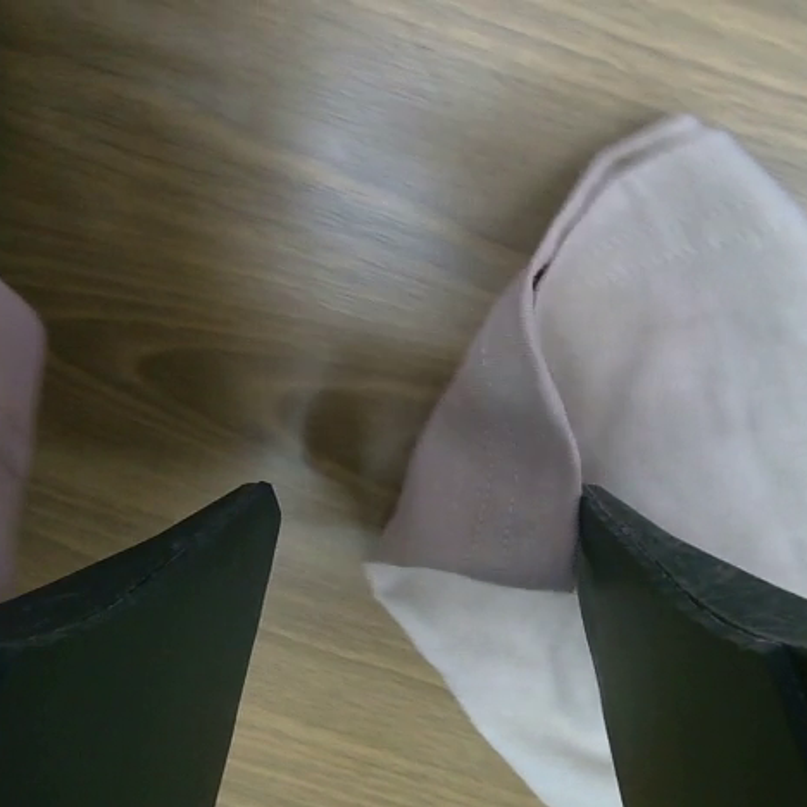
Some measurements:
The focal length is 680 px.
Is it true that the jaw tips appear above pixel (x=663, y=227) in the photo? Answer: no
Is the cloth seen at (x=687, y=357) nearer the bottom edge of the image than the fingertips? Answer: no
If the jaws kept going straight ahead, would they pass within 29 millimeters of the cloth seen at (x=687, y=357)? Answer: no
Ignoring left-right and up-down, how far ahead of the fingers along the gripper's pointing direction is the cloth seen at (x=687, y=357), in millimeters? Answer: 26 millimeters
